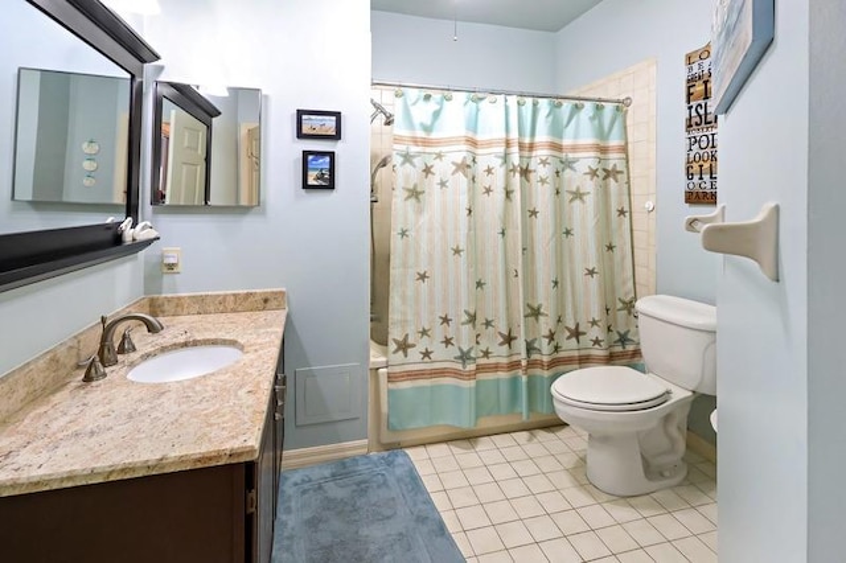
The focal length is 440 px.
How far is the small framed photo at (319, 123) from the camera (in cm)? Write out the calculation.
Endpoints: (296, 124), (341, 125)
Physical span ≈ 21.5 cm
Span in pixels = √((341 - 296)² + (125 - 124)²) = 45 px
Depth = focal length × physical span / span in pixels = 440 × 21.5 / 45 = 210.2 cm
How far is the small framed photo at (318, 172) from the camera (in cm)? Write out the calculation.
Endpoints: (318, 150), (318, 189)
Physical span ≈ 18.5 cm
Span in pixels = 189 - 150 = 39 px
Depth = focal length × physical span / span in pixels = 440 × 18.5 / 39 = 208.7 cm
